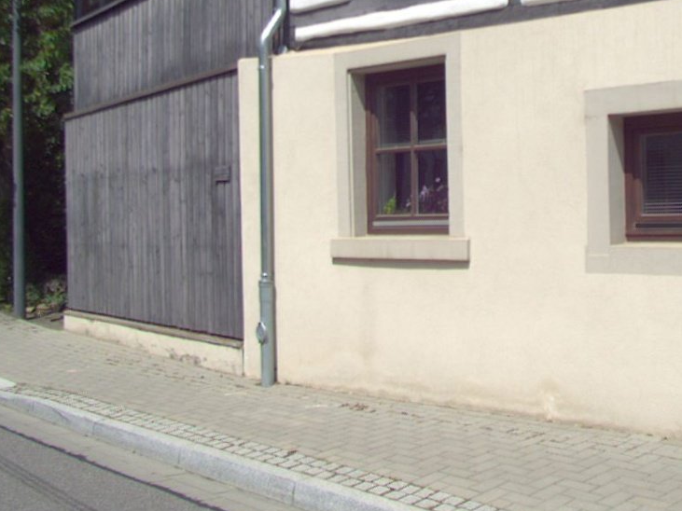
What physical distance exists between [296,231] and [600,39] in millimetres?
2884

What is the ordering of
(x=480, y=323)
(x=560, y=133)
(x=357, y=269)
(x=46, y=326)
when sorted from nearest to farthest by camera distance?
(x=560, y=133)
(x=480, y=323)
(x=357, y=269)
(x=46, y=326)

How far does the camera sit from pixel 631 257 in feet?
17.0

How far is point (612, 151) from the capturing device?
528 cm

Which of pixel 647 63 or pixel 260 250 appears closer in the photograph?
pixel 647 63

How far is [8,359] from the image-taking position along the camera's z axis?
993cm

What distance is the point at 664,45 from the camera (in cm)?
499

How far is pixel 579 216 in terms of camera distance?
5422 millimetres

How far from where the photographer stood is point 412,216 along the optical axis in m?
6.76

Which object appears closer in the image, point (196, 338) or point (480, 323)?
point (480, 323)

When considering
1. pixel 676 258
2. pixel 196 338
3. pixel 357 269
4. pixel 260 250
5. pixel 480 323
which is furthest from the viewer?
pixel 196 338

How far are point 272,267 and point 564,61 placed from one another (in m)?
2.95

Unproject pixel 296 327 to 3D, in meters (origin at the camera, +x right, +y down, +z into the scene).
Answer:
(-0.33, 0.53, 7.23)

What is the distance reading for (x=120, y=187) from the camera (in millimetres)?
9944

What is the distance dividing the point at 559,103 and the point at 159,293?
488 cm

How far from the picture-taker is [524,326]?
5.76m

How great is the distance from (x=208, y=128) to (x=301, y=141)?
1.34 meters

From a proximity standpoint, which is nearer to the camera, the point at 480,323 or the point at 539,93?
the point at 539,93

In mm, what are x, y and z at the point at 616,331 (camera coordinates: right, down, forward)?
(1589, 427, 5274)

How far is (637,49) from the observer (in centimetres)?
509

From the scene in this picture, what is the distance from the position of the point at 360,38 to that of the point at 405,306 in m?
1.98

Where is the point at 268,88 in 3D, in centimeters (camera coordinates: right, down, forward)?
(-56, -128, 732)

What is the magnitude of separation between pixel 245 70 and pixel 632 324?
386cm
